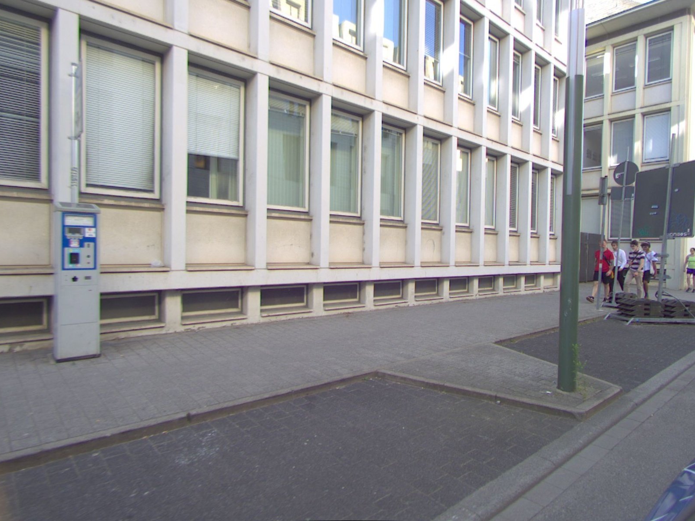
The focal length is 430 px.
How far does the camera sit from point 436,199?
1036 centimetres

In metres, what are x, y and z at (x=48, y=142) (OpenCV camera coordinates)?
(-3.64, -1.38, 5.28)

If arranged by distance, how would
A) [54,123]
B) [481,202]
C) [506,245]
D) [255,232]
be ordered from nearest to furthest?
1. [54,123]
2. [255,232]
3. [481,202]
4. [506,245]

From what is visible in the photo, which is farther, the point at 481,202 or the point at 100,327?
the point at 481,202

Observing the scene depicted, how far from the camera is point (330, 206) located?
8712 millimetres

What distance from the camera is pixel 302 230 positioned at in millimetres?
7729

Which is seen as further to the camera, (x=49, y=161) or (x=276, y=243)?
(x=276, y=243)

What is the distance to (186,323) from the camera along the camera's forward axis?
248 inches

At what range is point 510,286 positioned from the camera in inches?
498

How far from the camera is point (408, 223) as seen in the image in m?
9.53

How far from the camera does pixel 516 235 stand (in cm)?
1277

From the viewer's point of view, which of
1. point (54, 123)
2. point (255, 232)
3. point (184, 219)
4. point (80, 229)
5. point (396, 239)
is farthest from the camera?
point (396, 239)

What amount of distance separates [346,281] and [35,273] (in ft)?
16.5

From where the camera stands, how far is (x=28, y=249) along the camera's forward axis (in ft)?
16.9

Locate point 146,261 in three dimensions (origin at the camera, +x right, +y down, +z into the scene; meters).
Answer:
(-2.79, 0.01, 6.03)

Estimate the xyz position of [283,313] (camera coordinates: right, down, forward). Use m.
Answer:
(-1.09, 0.88, 7.40)

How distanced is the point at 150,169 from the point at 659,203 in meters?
10.8

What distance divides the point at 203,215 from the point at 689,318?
10.3 meters

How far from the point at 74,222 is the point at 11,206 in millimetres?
1034

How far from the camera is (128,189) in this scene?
6.68 m

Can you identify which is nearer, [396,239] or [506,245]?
[396,239]

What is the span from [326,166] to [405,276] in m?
3.05

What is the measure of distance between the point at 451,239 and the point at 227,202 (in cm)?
560
